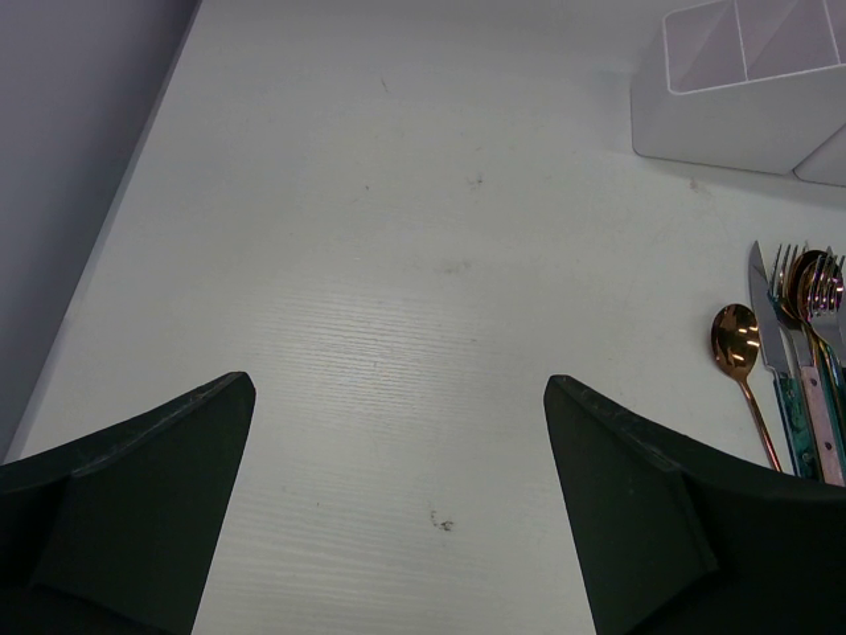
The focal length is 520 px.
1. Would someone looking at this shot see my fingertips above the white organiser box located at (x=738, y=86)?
Nope.
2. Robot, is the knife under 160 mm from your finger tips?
Nope.
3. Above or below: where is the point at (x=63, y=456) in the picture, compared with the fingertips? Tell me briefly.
In the picture, the point at (x=63, y=456) is below the fingertips.
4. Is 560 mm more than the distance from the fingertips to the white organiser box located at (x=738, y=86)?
Yep.
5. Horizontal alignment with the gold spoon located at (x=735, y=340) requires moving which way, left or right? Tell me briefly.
Right for the gold spoon located at (x=735, y=340).
